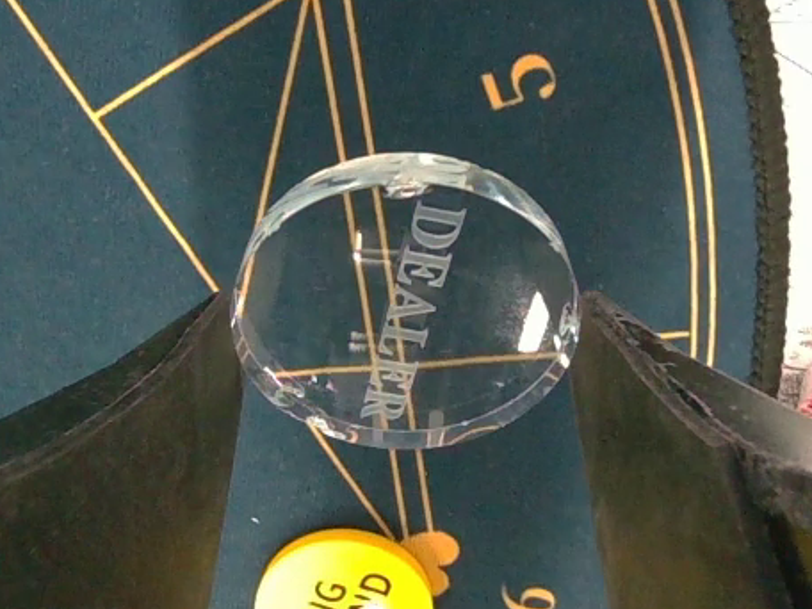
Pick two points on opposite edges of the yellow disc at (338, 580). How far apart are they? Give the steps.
Physical span ≈ 4.6 cm
Edges: (262, 580), (426, 580)
Span in pixels = 426 - 262 = 164 px
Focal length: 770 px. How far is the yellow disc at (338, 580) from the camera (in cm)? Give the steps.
Depth = focal length × physical span / span in pixels = 770 × 4.6 / 164 = 21.6 cm
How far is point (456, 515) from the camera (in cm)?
21.4
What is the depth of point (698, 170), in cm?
18.8
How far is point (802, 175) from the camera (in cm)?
19.2
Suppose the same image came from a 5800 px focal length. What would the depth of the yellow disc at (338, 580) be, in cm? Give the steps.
Depth = focal length × physical span / span in pixels = 5800 × 4.6 / 164 = 162.7 cm
